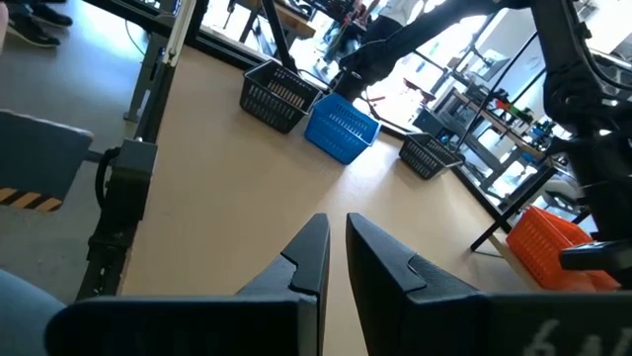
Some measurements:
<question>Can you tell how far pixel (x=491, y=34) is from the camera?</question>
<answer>382.3 cm</answer>
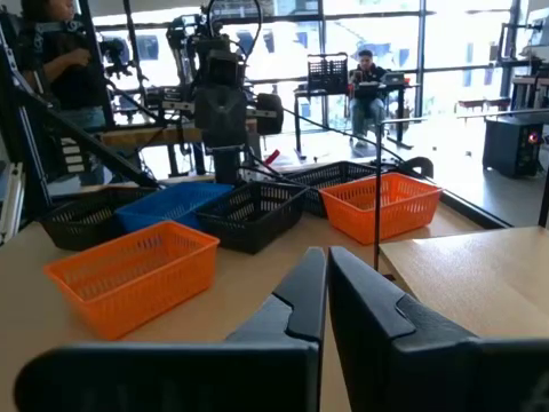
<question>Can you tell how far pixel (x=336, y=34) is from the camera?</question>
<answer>326.9 cm</answer>
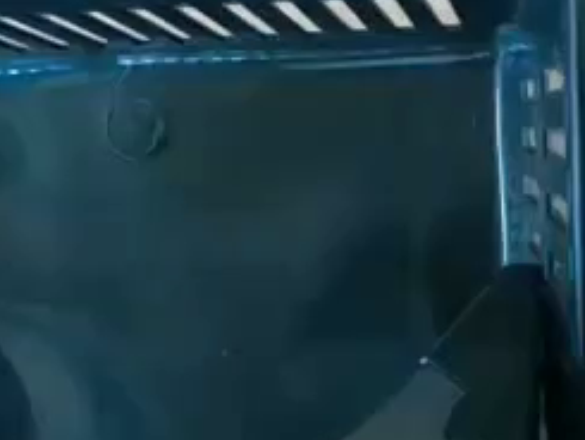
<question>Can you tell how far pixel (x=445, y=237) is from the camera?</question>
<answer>13.4 cm</answer>
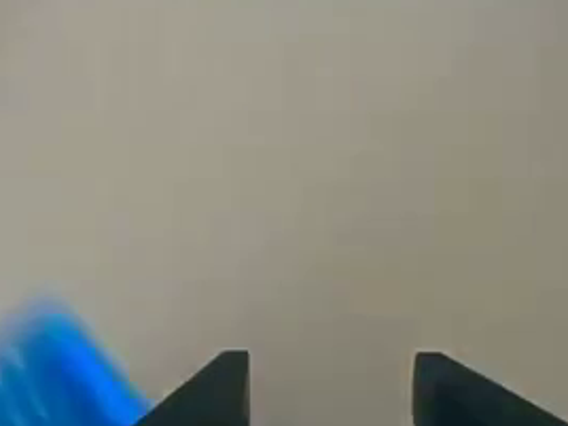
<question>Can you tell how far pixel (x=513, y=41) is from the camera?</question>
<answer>30.7 cm</answer>
